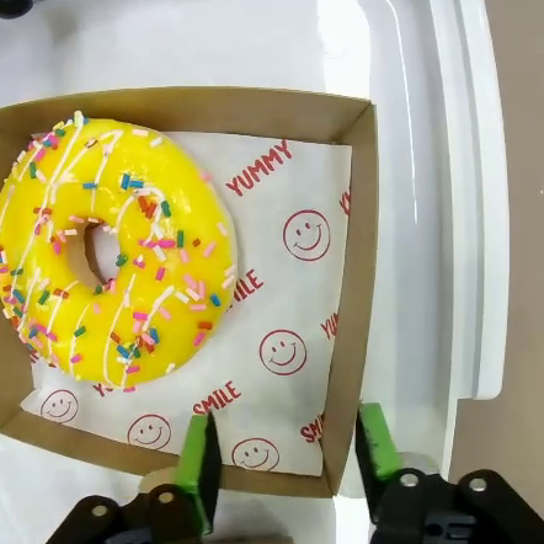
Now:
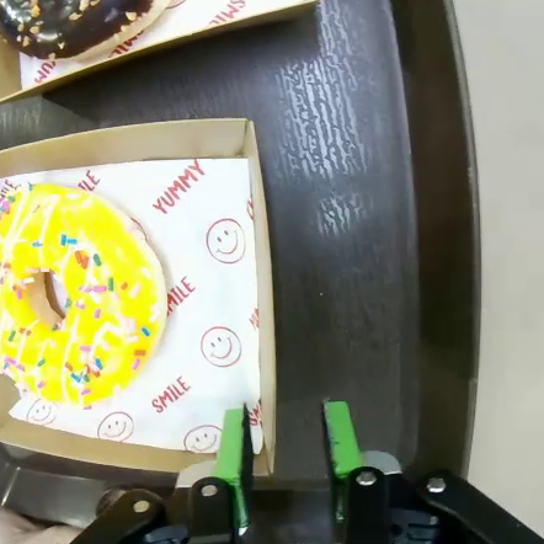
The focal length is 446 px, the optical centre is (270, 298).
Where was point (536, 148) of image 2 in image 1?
out of view
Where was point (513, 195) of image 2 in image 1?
out of view
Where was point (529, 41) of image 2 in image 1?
out of view
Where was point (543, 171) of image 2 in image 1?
out of view
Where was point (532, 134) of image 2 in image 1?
out of view
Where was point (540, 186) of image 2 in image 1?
out of view
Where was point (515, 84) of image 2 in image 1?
out of view
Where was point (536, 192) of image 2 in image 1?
out of view
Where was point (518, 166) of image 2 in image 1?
out of view
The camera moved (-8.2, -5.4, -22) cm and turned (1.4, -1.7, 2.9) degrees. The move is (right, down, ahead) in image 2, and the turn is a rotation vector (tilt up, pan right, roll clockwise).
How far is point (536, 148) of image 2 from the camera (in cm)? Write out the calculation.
Match in image 1: out of view, so can't triangulate
Depth ~ 32.5 cm
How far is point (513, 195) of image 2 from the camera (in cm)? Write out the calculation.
Match in image 1: out of view, so can't triangulate
Depth ~ 33.8 cm
